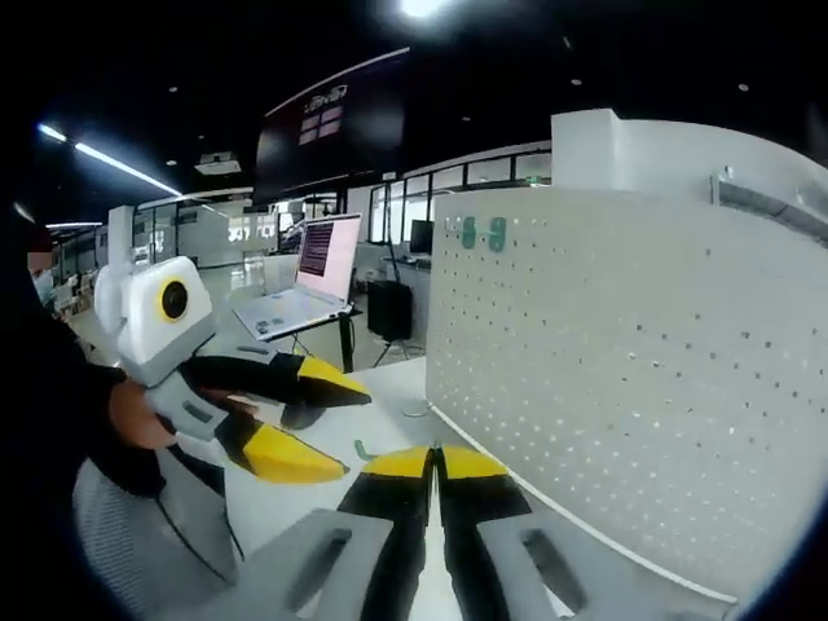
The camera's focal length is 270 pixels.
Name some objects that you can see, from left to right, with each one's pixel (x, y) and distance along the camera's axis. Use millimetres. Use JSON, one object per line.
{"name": "silver laptop", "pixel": [320, 293], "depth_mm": 743}
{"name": "large black display screen", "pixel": [352, 122], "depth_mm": 487}
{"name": "black computer monitor", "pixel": [422, 230], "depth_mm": 2807}

